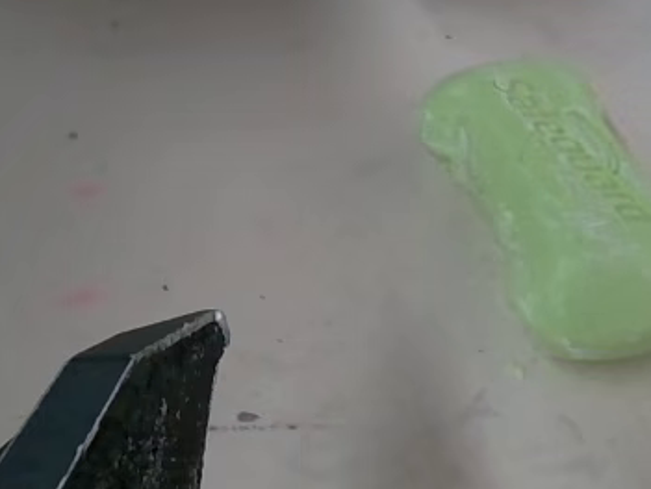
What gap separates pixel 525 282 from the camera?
0.508 ft

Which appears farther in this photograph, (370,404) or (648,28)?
(648,28)

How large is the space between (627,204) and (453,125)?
0.167 feet

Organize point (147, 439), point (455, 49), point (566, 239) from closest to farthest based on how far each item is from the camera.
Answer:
point (147, 439)
point (566, 239)
point (455, 49)

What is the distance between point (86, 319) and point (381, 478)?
7.8cm

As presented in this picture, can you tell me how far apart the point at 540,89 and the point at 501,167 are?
3.0 cm

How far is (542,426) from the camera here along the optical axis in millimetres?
149

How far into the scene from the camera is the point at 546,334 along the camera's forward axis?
15.1cm

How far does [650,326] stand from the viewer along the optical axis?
0.14 metres

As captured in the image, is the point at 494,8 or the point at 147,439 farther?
the point at 494,8

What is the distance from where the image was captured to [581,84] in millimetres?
191

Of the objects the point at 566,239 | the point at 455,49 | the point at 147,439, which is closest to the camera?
the point at 147,439

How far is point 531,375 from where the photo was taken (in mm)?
159

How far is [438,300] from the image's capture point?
6.94 inches

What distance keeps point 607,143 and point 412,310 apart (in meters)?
0.06

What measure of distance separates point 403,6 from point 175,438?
22.0cm

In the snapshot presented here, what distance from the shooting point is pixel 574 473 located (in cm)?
14.1

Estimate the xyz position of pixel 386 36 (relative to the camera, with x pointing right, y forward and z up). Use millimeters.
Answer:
(22, 259, 73)

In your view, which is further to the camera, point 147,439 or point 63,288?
point 63,288

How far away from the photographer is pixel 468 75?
193mm

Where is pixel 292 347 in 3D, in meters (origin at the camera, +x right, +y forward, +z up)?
(-0.007, 0.165, -0.023)

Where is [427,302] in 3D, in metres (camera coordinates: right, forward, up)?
(0.025, 0.176, -0.014)
